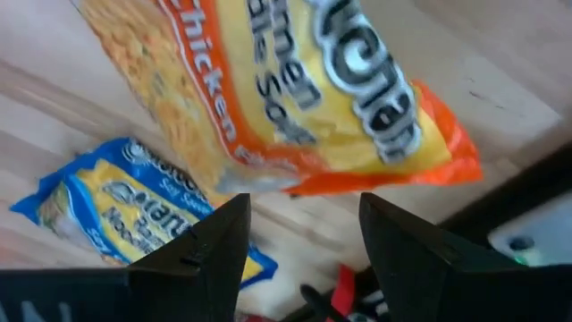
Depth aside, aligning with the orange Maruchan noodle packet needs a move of 1 cm to the left and 5 cm up.
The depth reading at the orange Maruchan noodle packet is 8 cm.
